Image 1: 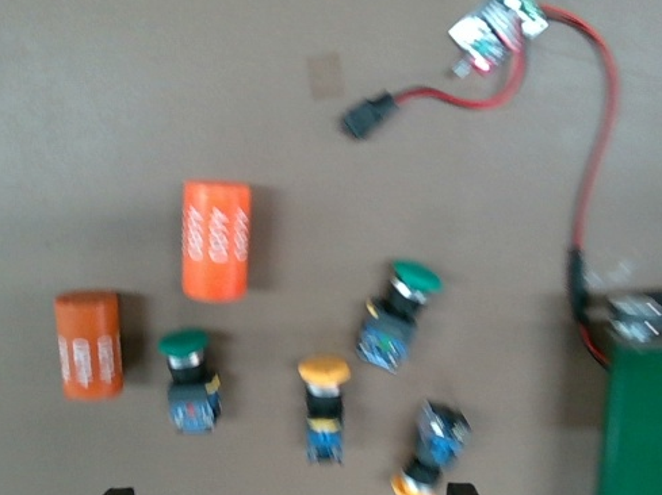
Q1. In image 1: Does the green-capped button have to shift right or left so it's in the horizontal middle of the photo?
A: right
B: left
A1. A

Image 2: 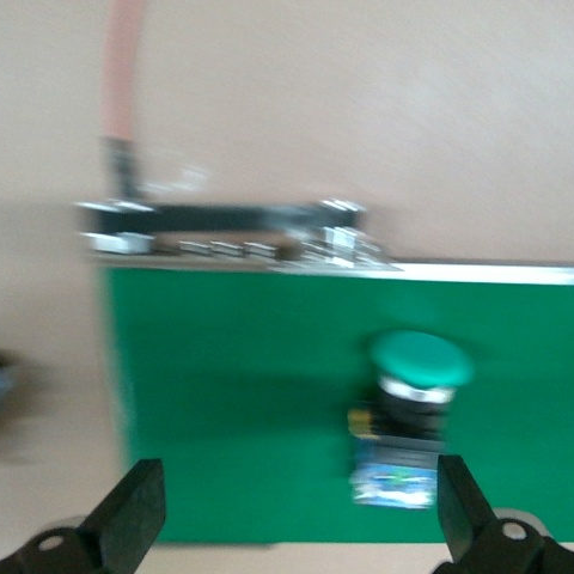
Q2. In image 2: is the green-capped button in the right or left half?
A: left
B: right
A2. B

